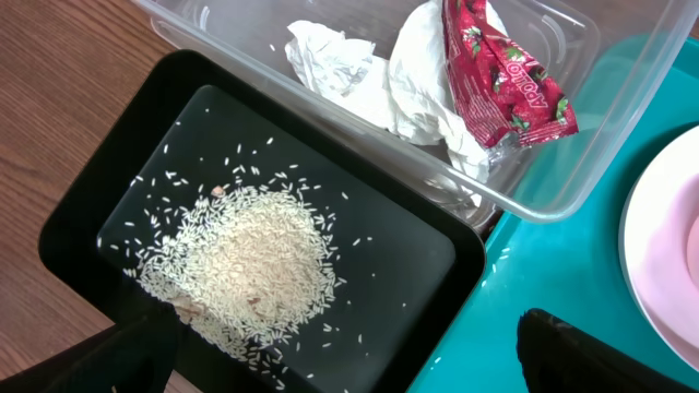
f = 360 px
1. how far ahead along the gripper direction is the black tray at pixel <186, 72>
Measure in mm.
Something like 217 mm.
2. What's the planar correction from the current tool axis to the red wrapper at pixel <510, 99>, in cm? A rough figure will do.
Shift 10 cm to the right and 3 cm up.
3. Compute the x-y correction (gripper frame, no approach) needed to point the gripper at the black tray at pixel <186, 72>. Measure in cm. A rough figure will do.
To line the gripper up with the black tray at pixel <186, 72> in its own frame, it should move 13 cm to the left and 4 cm up.
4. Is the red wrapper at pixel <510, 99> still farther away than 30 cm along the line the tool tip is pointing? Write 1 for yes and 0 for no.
0
